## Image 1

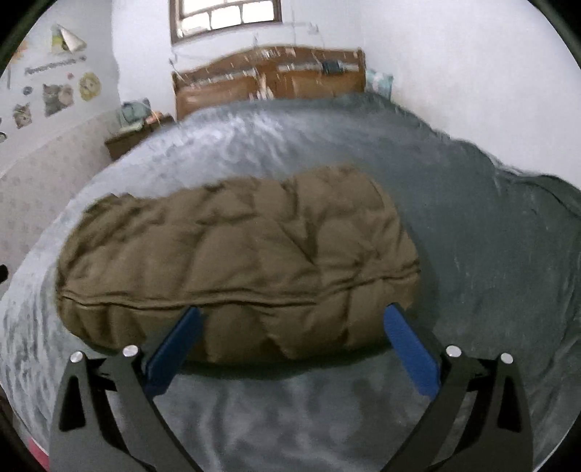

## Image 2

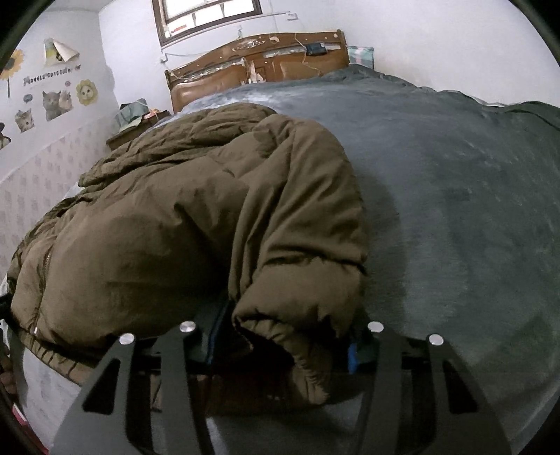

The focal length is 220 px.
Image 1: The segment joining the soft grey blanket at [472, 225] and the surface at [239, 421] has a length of 52.9 centimetres.
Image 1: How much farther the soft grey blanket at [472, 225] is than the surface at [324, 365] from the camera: 16.5 centimetres.
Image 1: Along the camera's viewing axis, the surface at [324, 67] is 153.2 centimetres out.
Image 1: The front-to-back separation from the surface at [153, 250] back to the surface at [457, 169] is 37.9 centimetres.
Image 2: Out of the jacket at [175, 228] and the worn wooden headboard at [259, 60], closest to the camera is the jacket.
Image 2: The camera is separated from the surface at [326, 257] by 9.6 centimetres.
